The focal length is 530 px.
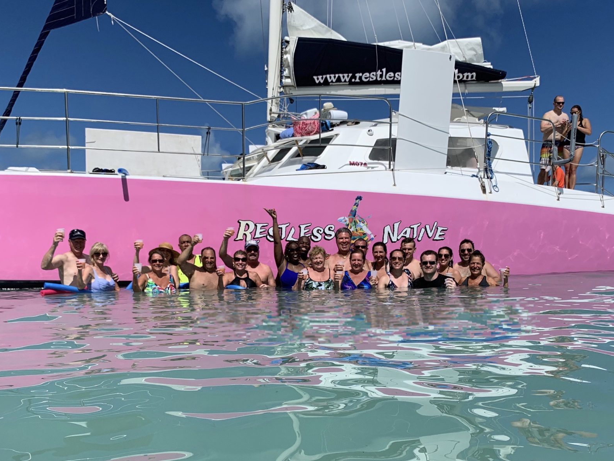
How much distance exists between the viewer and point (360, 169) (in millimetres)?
6563

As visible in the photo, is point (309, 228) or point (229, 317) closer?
point (229, 317)

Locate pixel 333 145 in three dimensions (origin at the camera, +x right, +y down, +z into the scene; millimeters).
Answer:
(316, -1005, 6291)

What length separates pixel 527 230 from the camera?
22.3ft

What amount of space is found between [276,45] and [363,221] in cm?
385

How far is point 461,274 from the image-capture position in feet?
20.1

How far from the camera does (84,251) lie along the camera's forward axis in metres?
5.73

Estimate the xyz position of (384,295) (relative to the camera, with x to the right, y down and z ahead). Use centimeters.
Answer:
(75, 62, 508)

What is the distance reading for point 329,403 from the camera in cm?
192

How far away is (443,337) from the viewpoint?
301 centimetres

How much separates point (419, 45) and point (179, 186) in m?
5.28

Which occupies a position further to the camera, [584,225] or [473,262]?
[584,225]

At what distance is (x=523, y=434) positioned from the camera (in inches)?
65.1

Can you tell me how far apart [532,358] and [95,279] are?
4474mm

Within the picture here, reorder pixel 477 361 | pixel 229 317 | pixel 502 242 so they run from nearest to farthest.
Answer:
pixel 477 361 → pixel 229 317 → pixel 502 242

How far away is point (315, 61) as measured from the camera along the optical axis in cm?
834

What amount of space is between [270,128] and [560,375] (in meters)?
7.44

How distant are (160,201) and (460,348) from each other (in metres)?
4.05

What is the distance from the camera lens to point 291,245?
19.5 ft

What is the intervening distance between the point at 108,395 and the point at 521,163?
681cm

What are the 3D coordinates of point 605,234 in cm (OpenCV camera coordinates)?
(414, 5, 728)

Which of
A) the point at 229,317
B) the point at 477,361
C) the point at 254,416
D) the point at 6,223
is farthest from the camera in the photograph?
the point at 6,223
